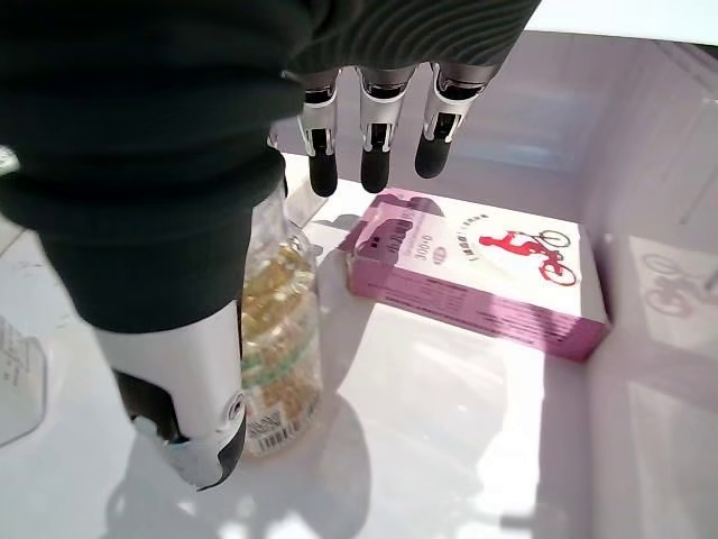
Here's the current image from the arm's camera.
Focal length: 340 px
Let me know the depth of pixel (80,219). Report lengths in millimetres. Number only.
43
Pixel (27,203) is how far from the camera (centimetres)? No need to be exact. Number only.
4
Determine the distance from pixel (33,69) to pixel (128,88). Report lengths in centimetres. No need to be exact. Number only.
1
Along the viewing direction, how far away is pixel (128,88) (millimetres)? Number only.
39
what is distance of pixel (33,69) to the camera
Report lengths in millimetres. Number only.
37
